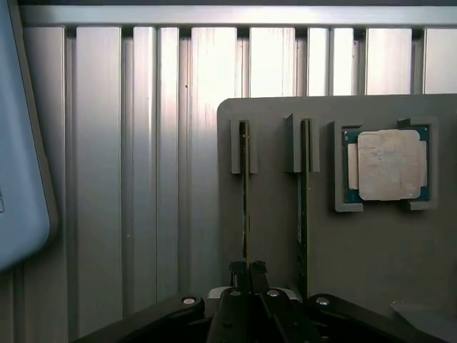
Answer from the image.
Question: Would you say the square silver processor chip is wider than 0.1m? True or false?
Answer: false

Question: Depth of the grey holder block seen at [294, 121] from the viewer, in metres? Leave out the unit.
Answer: 0.164

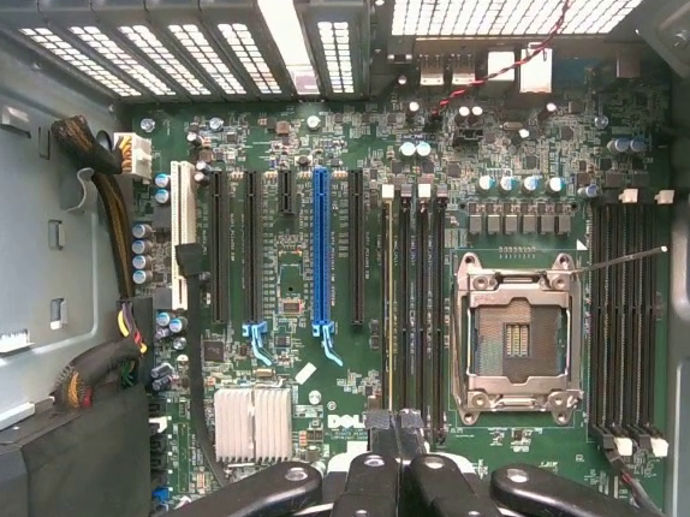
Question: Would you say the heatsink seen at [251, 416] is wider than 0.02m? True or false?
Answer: true

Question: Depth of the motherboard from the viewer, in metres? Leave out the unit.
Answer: 0.280

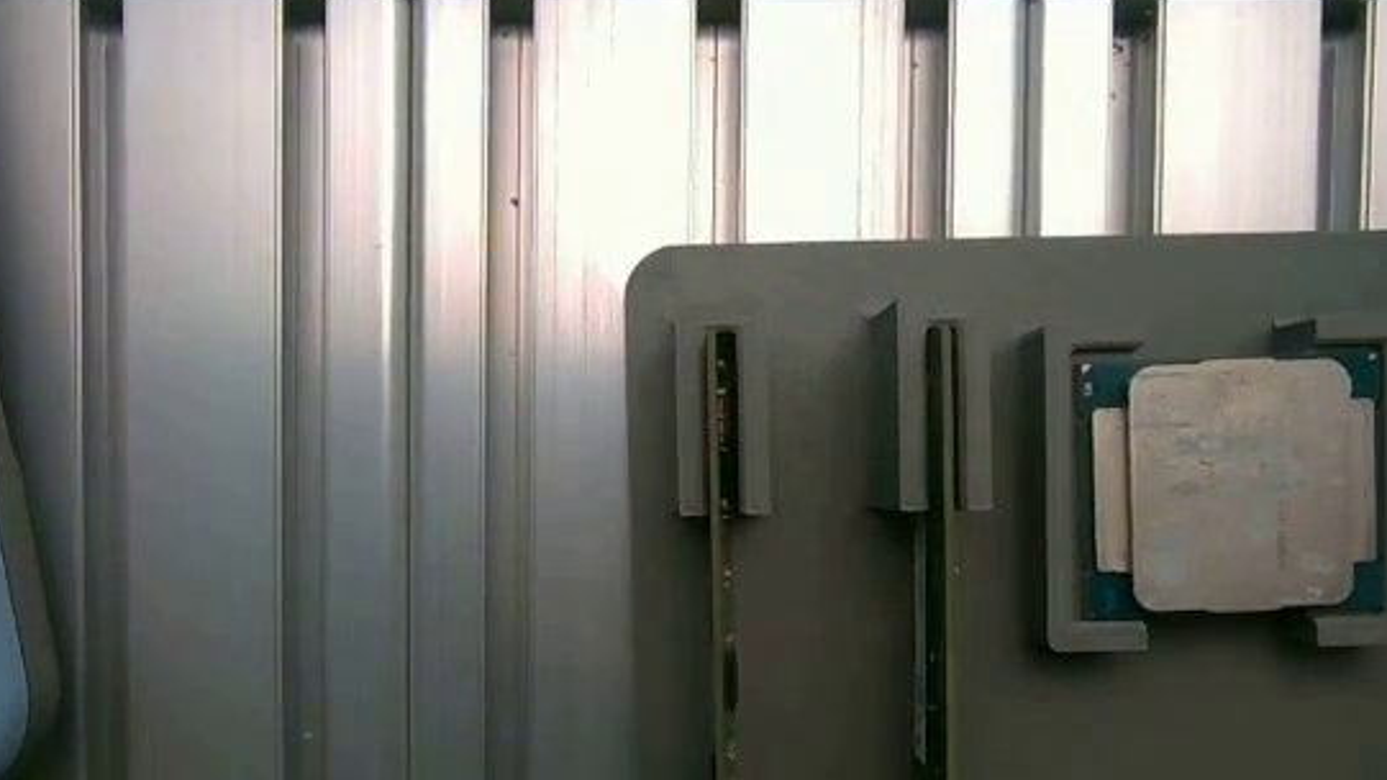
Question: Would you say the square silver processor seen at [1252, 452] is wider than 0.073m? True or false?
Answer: false

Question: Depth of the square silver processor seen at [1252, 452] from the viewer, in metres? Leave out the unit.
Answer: 0.172

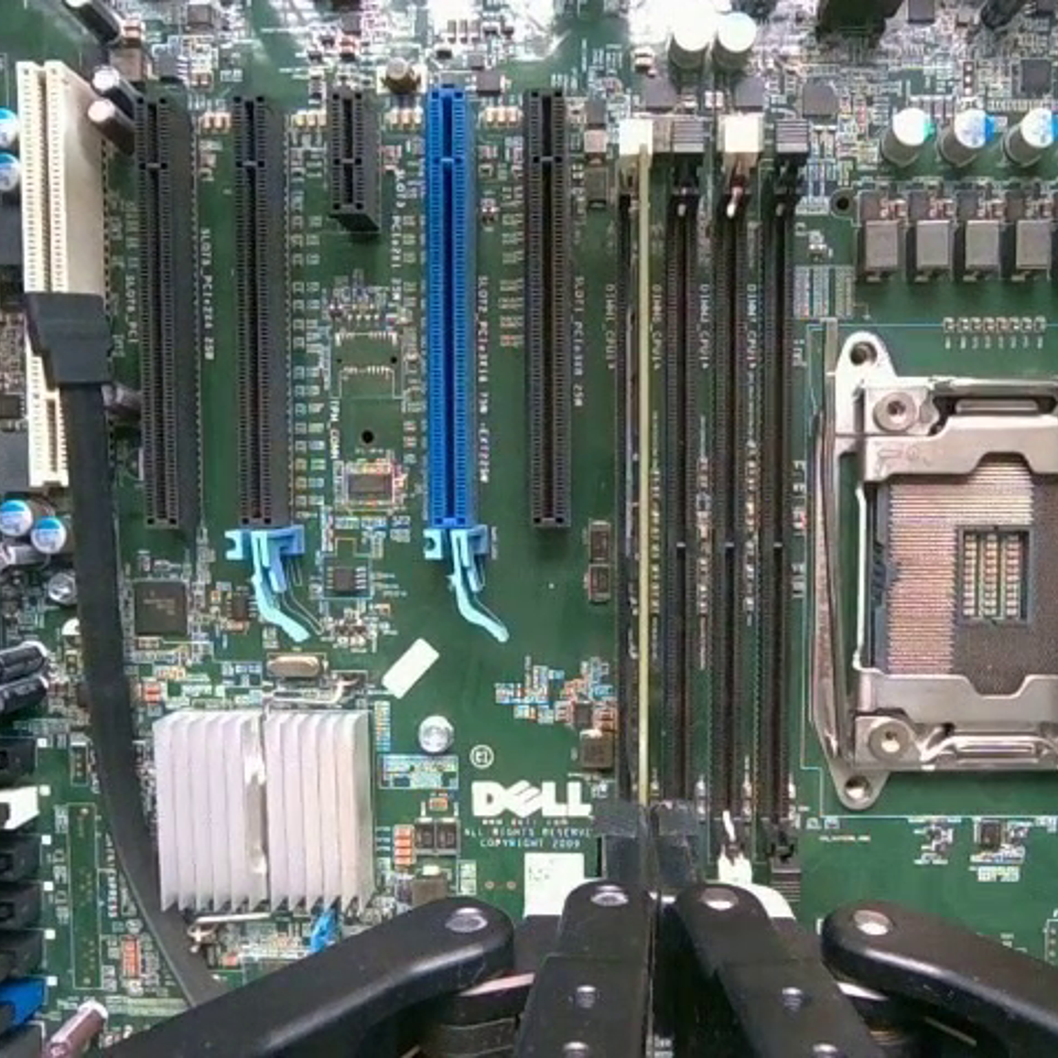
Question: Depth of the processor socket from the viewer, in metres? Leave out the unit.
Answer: 0.185

